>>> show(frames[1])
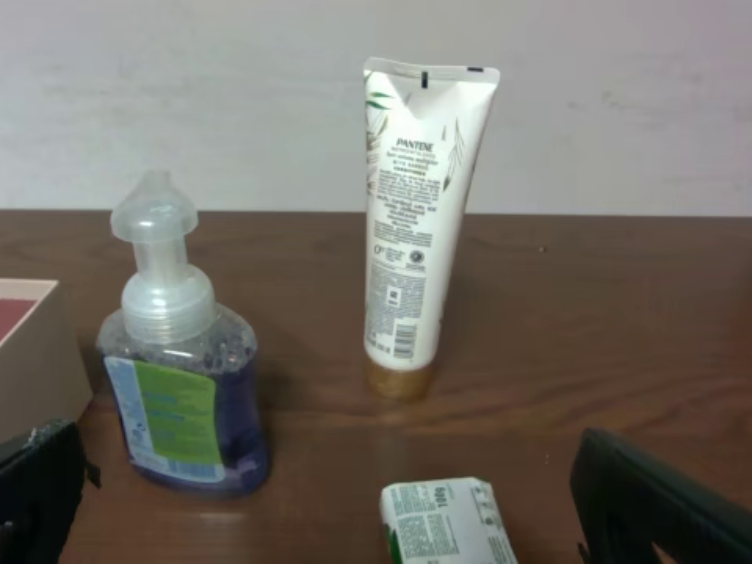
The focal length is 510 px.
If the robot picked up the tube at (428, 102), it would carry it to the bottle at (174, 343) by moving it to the left in the frame.
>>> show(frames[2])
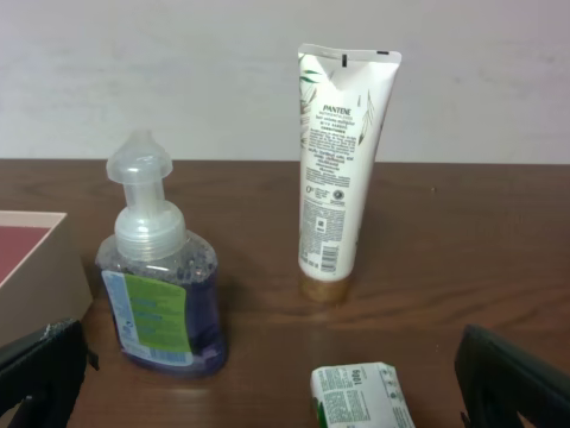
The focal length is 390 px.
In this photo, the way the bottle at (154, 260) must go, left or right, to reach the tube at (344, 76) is right.
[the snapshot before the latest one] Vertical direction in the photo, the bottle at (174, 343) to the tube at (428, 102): up.
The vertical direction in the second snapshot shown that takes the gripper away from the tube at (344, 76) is down.
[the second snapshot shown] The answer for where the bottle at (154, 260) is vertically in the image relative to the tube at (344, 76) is down.
